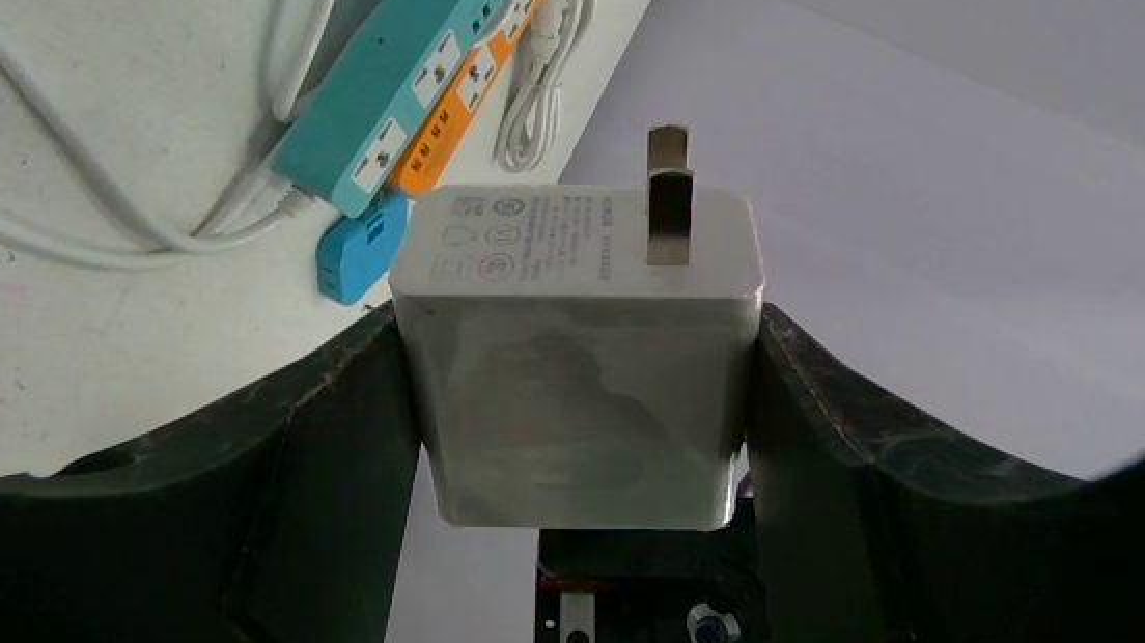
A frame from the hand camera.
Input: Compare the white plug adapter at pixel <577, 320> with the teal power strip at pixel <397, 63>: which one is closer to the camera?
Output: the white plug adapter
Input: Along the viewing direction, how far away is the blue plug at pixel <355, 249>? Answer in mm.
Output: 458 mm
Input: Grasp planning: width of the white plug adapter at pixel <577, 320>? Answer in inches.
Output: 2.1 in
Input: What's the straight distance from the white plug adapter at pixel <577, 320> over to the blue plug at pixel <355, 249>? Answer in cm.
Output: 37.0 cm
